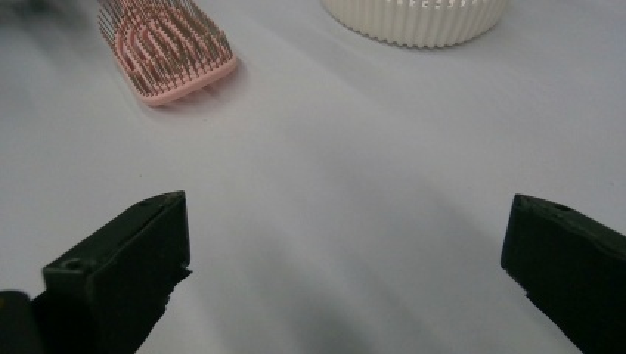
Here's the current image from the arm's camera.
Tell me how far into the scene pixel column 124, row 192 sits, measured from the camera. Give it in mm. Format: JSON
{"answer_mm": 179}

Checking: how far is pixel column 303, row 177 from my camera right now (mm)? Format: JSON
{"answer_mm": 176}

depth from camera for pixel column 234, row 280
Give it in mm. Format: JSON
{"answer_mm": 147}

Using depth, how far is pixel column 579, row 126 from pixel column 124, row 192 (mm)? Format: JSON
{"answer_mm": 261}

